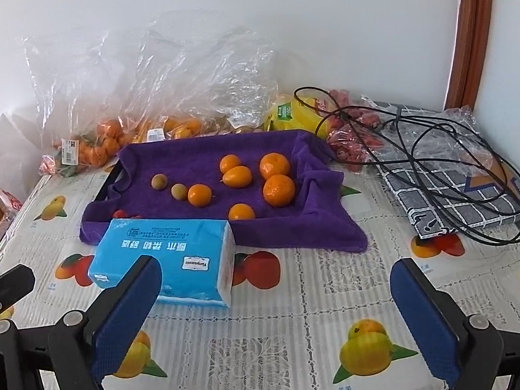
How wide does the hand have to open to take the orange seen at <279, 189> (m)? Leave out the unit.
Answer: 0.044
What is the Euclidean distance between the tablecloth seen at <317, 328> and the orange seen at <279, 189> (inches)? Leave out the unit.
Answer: 7.2
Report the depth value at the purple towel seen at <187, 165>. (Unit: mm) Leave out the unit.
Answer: 488
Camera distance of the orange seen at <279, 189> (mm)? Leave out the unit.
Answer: 378
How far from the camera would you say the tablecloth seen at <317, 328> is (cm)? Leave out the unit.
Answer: 26.3
